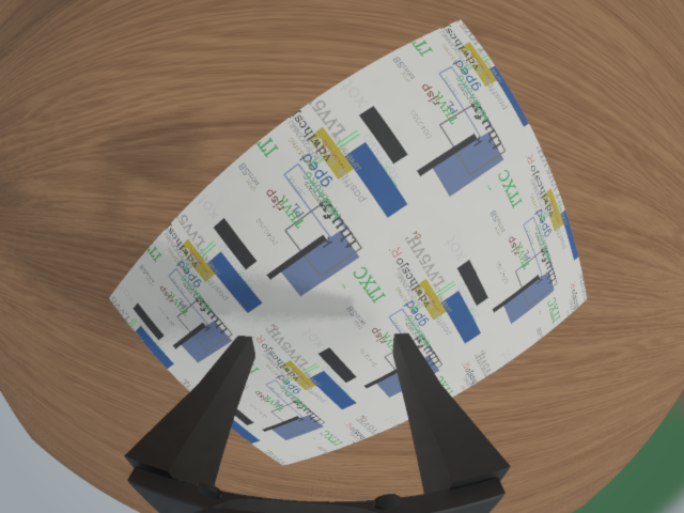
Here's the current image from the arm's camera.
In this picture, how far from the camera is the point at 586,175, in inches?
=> 5.1 in
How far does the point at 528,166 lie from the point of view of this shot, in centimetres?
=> 13.1 cm
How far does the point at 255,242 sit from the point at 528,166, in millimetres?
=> 160 mm
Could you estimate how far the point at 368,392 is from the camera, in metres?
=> 0.177 m
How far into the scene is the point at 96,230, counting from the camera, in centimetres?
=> 14.5 cm
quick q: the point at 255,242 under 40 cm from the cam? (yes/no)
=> yes
